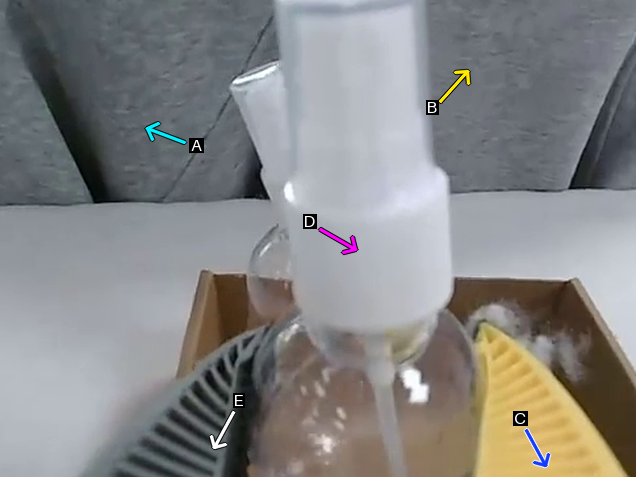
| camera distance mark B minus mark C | 12.5 in |
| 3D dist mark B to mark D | 13.8 in |
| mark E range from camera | 3.7 in |
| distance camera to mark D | 3.5 in |
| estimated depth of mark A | 16.6 in |
